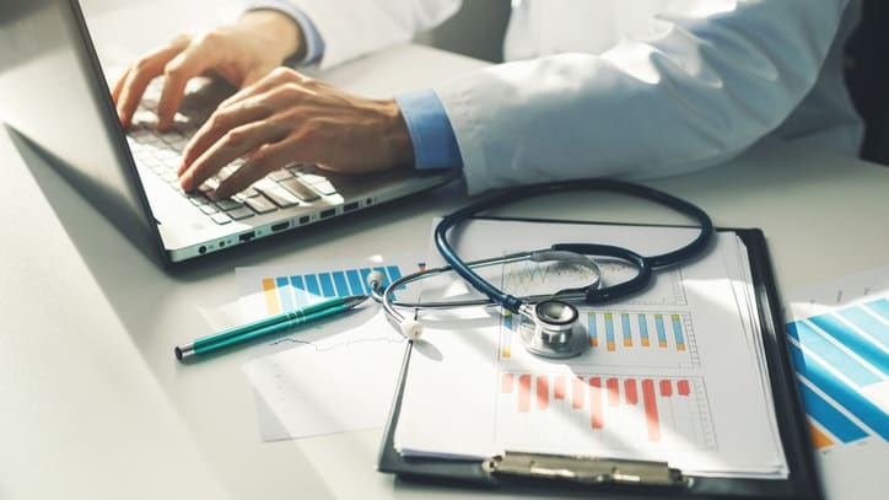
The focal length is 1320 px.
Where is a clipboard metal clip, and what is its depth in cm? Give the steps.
Pixel: (586, 471)
Edge pixels: (483, 463), (687, 480)
Size in pixels = √((687 − 483)² + (480 − 463)²) = 205 px
Real size ≈ 11.2 cm
Depth = focal length × real size ÷ size in pixels = 1320 × 11.2 ÷ 205 = 72.1 cm
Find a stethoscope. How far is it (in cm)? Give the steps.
Pixel: (555, 307)
Edge pixels: (383, 305), (712, 231)
Size in pixels = √((712 − 383)² + (305 − 231)²) = 337 px
Real size ≈ 21.9 cm
Depth = focal length × real size ÷ size in pixels = 1320 × 21.9 ÷ 337 = 85.8 cm
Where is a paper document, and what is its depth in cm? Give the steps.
Pixel: (623, 375)
Edge pixels: (413, 360), (763, 364)
Size in pixels = √((763 − 413)² + (364 − 360)²) = 350 px
Real size ≈ 21.0 cm
Depth = focal length × real size ÷ size in pixels = 1320 × 21.0 ÷ 350 = 79.2 cm
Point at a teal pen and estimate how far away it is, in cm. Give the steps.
Pixel: (268, 327)
Edge pixels: (177, 354), (366, 297)
Size in pixels = √((366 − 177)² + (354 − 297)²) = 197 px
Real size ≈ 12.6 cm
Depth = focal length × real size ÷ size in pixels = 1320 × 12.6 ÷ 197 = 84.4 cm
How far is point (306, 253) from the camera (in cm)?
93.7
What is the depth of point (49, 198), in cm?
103.2
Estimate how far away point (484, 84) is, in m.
1.02
